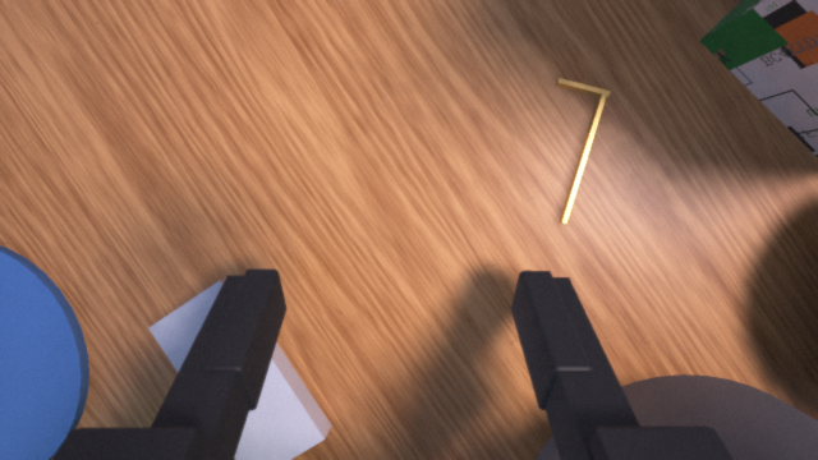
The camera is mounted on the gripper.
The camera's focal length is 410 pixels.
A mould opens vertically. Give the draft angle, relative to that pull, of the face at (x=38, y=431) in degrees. Around 90°.
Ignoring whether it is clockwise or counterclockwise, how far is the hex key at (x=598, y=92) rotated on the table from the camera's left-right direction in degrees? Around 74°.
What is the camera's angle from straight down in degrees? Around 6°.
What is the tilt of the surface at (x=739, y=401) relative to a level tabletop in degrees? Around 90°.
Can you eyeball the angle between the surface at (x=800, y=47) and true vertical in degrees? Around 0°.
